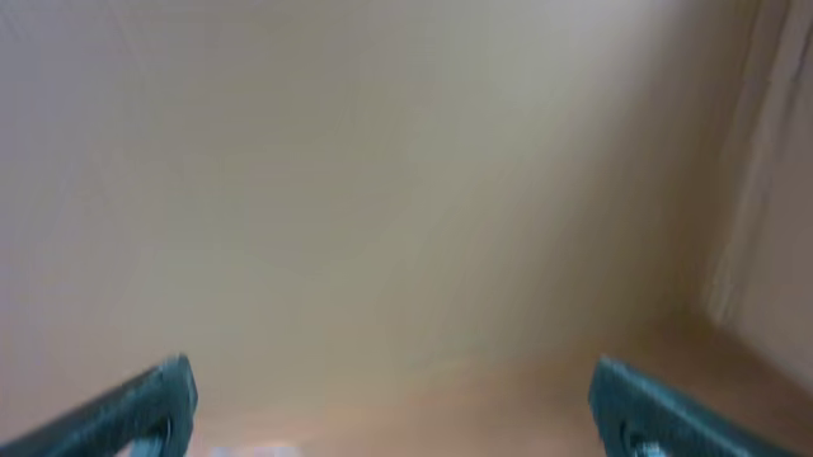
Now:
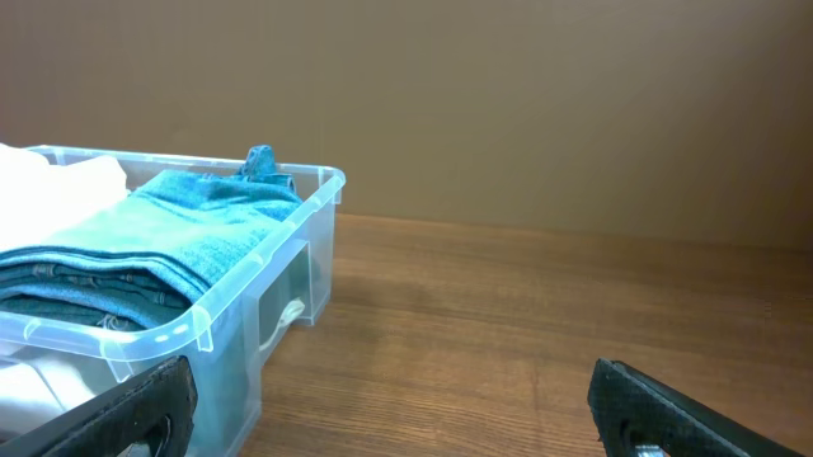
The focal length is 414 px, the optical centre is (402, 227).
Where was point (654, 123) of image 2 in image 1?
[529, 279]
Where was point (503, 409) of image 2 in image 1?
out of view
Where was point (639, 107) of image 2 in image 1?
[513, 272]
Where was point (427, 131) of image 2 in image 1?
[349, 339]
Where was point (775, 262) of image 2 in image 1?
[647, 346]
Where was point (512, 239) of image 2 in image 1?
[449, 399]
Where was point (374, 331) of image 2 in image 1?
out of view
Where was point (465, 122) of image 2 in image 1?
[379, 323]
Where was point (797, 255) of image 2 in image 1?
[659, 330]
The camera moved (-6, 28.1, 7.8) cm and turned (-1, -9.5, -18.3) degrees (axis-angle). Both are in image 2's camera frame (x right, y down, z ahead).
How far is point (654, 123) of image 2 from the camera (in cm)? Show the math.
In image 1: (529, 279)
Lens distortion: small
Without the rotation = (529, 279) rotated by (1, 9.5, 18.3) degrees = (583, 326)
Disparity in y = 326 - 123 = 203 px
Pixels from centre = 326 - 227 = 99 px
Depth = (focal length * move down - pixels from centre * move ahead) / disparity = (414 * 28.1 - 99 * 7.8) / 203 = (11633.4 - 772.2) / 203 = 10861.2 / 203 = 53.5 cm
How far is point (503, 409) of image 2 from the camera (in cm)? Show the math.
In image 1: out of view, so can't triangulate
Depth by eye ~ 31.9 cm
